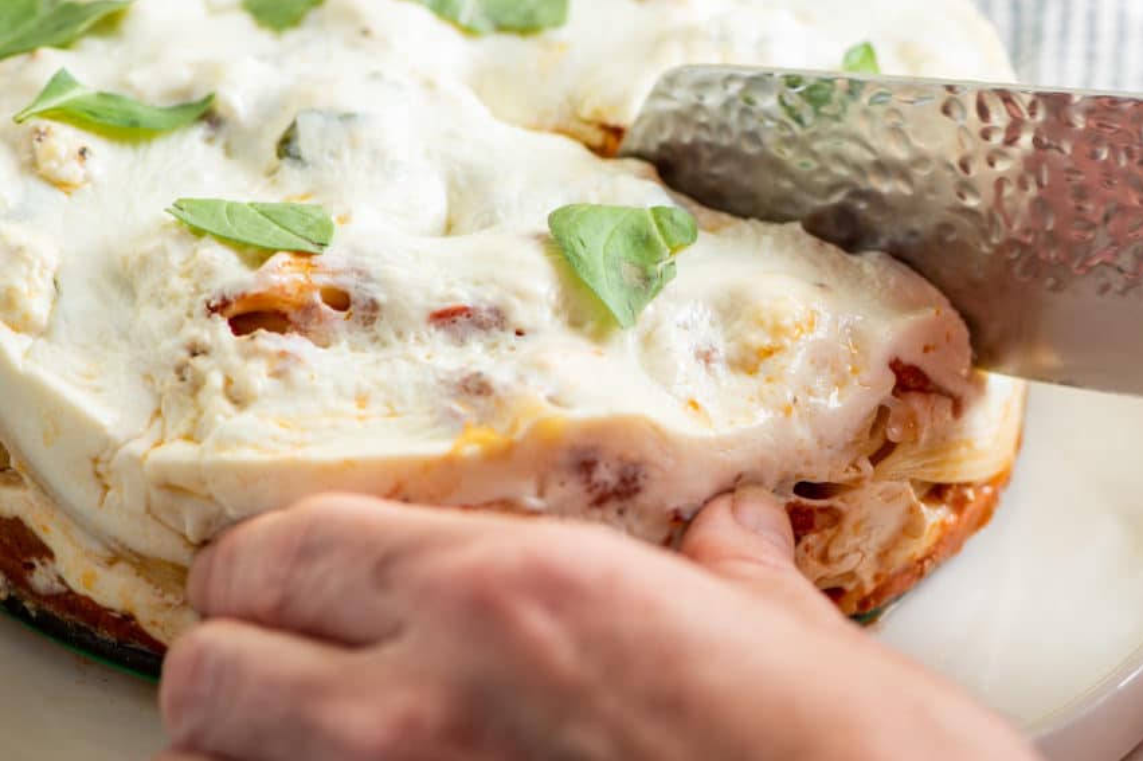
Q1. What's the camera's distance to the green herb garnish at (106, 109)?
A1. Approximately 49.9cm.

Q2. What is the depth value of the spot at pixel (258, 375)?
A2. Approximately 45.5cm.

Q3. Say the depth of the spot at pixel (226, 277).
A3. Approximately 46.6cm.

